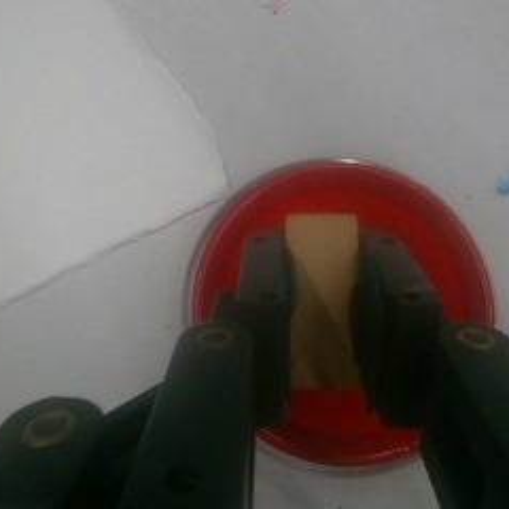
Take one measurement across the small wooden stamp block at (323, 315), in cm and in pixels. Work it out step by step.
Actual size ≈ 3.6 cm
Opposite edges: (322, 214), (324, 388)
Size in pixels = √((324 - 322)² + (388 - 214)²) = 174 px
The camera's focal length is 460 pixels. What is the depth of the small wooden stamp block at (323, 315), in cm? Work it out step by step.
Distance = focal length · actual size / size in pixels = 460 · 3.6 / 174 = 9.5 cm
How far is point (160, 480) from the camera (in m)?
0.049
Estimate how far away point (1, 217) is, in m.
0.129
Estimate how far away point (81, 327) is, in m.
0.123
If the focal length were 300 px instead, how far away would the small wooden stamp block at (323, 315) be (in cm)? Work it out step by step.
Distance = focal length · actual size / size in pixels = 300 · 3.6 / 174 = 6.2 cm
